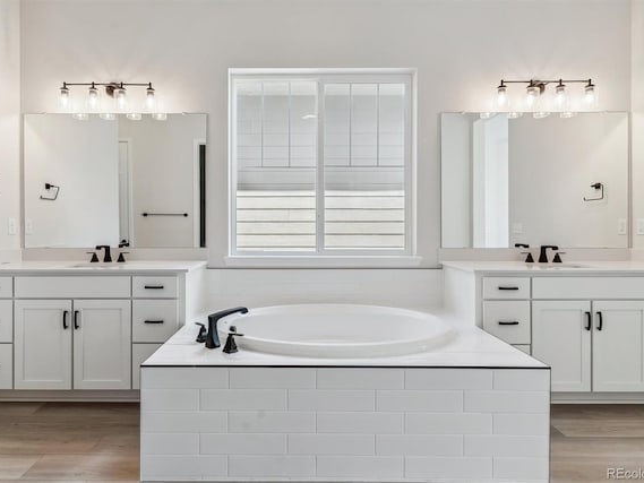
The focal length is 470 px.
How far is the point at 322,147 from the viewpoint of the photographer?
10.8ft

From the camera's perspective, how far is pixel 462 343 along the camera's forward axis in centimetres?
221

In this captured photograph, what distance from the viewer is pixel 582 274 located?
8.67ft

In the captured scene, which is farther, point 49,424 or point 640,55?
point 640,55

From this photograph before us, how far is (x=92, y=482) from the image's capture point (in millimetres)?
1902

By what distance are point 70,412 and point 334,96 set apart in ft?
8.50

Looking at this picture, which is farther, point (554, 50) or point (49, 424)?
point (554, 50)

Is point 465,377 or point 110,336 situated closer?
point 465,377

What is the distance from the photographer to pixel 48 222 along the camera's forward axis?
10.7 feet

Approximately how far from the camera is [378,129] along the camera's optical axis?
3318 mm

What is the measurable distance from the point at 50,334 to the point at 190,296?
808 mm

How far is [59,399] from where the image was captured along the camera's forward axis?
2762 mm

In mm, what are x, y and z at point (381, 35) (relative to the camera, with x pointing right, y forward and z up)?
(409, 3193, 1407)

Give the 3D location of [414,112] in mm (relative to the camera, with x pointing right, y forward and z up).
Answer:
(645, 3256, 898)

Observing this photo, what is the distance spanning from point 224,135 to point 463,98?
5.46 ft

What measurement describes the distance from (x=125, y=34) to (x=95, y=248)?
1.49 m

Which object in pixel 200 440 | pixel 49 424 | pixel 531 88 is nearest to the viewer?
pixel 200 440

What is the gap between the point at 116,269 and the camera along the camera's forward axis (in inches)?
105

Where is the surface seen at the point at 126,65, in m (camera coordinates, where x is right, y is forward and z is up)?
(-1.35, 3.21, 1.22)

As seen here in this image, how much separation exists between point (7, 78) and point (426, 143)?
9.35 ft

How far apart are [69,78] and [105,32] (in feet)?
1.34

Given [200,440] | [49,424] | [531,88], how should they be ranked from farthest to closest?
[531,88] > [49,424] > [200,440]

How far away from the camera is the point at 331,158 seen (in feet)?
10.9
